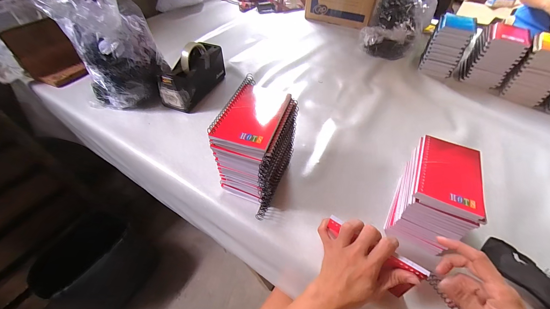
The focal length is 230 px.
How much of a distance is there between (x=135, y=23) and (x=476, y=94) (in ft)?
3.002

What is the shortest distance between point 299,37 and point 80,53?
0.674 meters

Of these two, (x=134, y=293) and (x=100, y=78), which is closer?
(x=100, y=78)

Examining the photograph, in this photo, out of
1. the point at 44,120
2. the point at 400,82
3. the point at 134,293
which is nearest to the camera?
the point at 400,82

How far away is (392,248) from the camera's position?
29.0cm

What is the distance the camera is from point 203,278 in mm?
1019

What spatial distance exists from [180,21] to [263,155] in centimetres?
93.4

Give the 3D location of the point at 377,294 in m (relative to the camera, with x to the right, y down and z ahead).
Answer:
(0.130, 0.178, 0.299)

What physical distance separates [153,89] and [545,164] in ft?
2.924

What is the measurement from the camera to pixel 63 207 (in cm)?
83.4

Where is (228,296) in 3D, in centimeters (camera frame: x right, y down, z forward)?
(-19.6, 60.1, 99.2)

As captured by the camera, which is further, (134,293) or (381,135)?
(134,293)

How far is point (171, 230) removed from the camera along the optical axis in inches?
44.32

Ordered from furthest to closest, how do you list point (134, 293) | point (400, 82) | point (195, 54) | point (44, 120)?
1. point (134, 293)
2. point (44, 120)
3. point (400, 82)
4. point (195, 54)

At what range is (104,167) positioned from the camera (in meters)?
1.057

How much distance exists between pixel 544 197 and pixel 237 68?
77.7 centimetres

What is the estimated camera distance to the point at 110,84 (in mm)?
527

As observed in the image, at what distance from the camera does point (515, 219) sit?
410 mm

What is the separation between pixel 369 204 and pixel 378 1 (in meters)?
0.770

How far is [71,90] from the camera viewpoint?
62.8cm

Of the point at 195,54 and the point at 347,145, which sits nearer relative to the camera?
the point at 347,145

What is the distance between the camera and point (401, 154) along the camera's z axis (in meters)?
0.529

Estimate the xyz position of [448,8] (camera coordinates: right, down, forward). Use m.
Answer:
(1.269, -1.065, 1.709)
